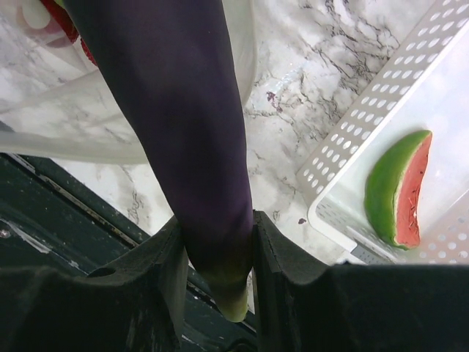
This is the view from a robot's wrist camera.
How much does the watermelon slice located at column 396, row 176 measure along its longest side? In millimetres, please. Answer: Around 118 millimetres, longest side.
